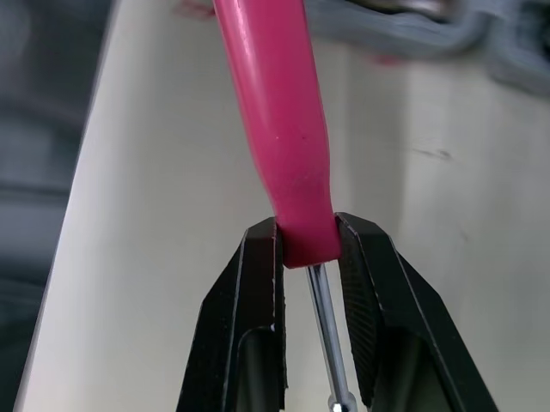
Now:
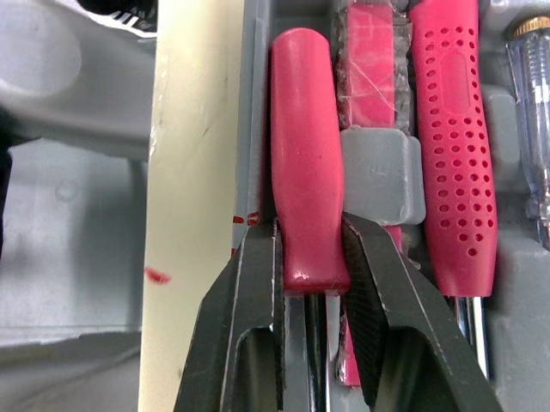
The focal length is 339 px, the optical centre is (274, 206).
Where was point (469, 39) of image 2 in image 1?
out of view
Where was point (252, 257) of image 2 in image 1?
on the gripper
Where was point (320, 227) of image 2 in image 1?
moved
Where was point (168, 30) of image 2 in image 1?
out of view
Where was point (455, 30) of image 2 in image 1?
out of view
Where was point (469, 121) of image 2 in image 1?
out of view
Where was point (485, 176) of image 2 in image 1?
out of view
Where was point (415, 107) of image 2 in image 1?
out of view
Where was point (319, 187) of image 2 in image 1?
moved
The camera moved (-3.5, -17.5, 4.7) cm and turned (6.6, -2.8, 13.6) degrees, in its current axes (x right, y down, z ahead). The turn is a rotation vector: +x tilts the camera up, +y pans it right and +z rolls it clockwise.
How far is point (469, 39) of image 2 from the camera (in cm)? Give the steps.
Match in image 1: out of view, so can't triangulate
Depth by eye ≈ 10.9 cm
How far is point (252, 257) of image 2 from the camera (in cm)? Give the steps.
Match in image 1: it moves with the camera, so can't triangulate
Depth by eye ≈ 7.4 cm
